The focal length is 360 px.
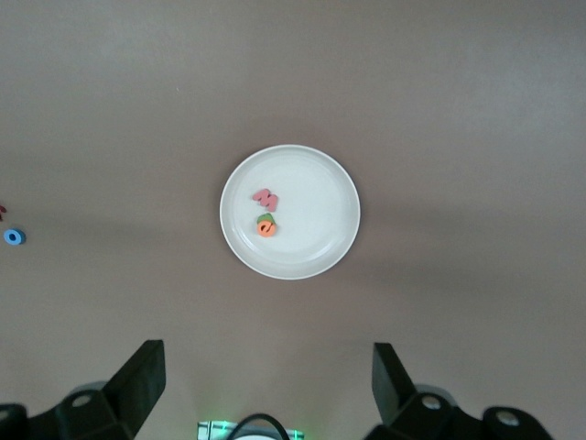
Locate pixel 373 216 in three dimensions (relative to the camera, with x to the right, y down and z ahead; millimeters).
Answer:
(115, -7, 524)

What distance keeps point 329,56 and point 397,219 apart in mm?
247

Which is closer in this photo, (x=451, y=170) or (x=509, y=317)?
(x=451, y=170)

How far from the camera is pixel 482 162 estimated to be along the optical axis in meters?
0.501

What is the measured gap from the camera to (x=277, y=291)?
0.562 meters

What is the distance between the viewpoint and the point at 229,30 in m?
0.453

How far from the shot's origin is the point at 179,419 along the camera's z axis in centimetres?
64.2

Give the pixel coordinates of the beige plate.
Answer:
(320, 184)

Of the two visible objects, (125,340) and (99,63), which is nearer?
(99,63)

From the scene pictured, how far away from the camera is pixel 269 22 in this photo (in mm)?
450

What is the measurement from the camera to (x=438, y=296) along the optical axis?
0.562 metres

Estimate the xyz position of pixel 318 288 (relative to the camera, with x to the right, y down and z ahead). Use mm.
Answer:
(36, 105, 560)

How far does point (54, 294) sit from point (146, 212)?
0.217 m

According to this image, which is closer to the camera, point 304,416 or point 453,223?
point 453,223

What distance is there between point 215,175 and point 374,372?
412 mm

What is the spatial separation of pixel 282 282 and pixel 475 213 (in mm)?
309

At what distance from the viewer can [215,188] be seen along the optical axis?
51.4cm

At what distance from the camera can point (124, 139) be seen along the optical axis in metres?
0.494
